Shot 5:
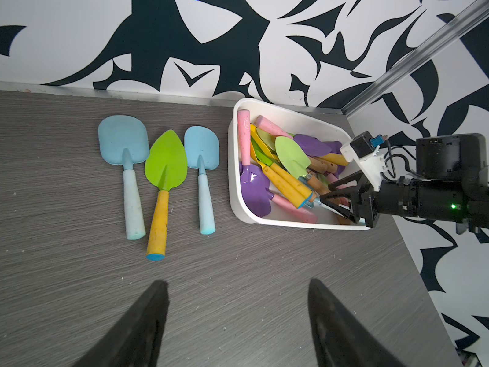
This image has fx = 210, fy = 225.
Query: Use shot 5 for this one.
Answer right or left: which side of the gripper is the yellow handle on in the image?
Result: Left
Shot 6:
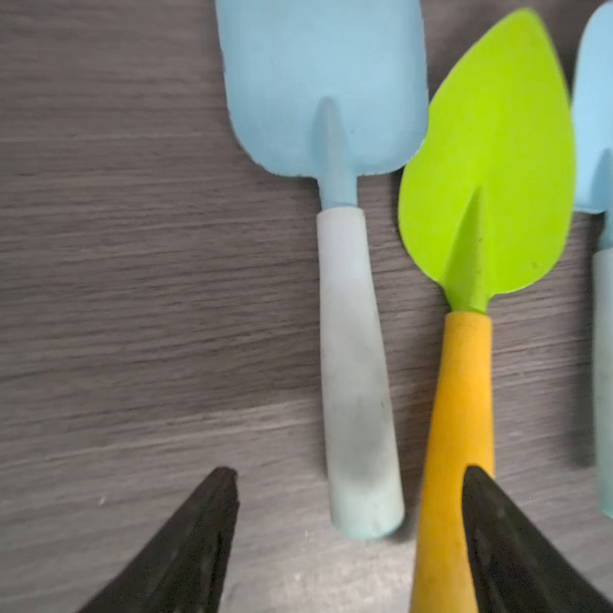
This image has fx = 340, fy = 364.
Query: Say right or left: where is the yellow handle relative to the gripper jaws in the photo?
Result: Right
